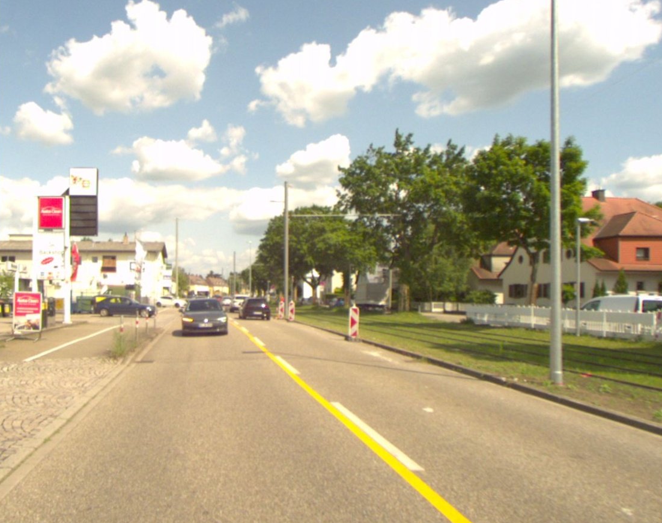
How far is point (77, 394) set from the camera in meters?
8.50

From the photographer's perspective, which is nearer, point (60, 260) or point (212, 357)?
point (212, 357)

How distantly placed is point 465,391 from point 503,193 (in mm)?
19087

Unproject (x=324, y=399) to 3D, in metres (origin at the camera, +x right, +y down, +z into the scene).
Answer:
(-0.22, 2.26, 9.11)

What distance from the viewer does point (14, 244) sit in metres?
65.0

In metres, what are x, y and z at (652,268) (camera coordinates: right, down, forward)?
(22.37, 0.68, 47.25)

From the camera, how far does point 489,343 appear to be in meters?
22.7

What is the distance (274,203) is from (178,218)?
121ft

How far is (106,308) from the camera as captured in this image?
3394 cm

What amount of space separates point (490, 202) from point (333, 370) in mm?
17414

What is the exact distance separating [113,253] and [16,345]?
55704 millimetres

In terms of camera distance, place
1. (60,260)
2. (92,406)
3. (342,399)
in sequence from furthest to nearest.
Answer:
(60,260) → (342,399) → (92,406)

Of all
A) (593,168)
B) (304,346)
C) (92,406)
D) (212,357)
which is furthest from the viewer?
(593,168)

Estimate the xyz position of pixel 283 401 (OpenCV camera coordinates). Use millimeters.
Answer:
(-856, 2254, 8752)

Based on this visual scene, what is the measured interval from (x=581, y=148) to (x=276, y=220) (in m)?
51.5

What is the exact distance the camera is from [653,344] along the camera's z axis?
2095cm

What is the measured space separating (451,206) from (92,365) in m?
40.5

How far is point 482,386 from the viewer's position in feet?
37.4

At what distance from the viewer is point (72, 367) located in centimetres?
1110

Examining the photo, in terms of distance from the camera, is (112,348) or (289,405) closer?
(289,405)

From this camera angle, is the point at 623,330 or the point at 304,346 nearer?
the point at 304,346

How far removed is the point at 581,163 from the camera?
28.8 m

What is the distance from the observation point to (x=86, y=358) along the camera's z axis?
12.5 metres
